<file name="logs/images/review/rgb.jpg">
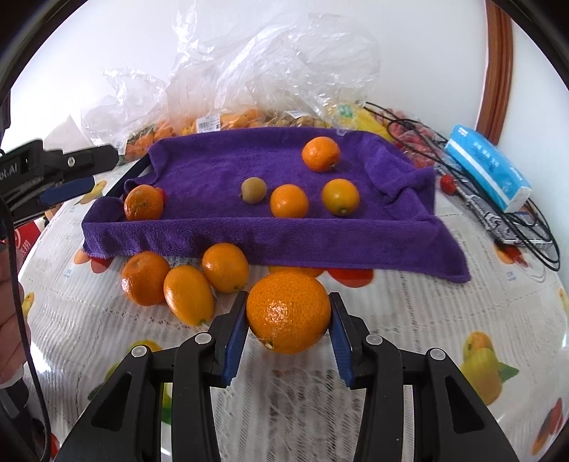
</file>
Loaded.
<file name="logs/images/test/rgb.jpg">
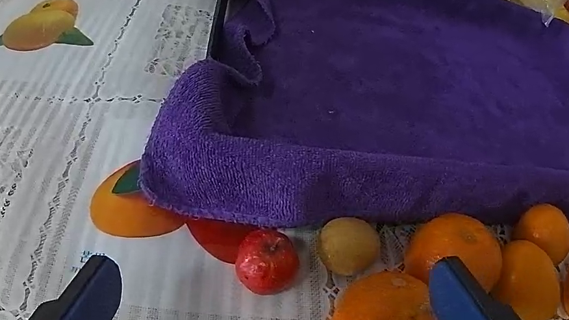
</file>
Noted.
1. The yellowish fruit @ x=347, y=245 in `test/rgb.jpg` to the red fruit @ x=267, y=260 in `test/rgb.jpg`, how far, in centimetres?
3.1 cm.
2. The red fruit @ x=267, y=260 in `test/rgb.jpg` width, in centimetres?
2.4 cm.
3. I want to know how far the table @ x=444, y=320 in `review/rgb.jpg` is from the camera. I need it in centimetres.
12.6 cm.
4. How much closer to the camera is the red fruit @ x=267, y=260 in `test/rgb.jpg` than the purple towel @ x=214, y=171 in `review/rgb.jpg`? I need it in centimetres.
11.9 cm.
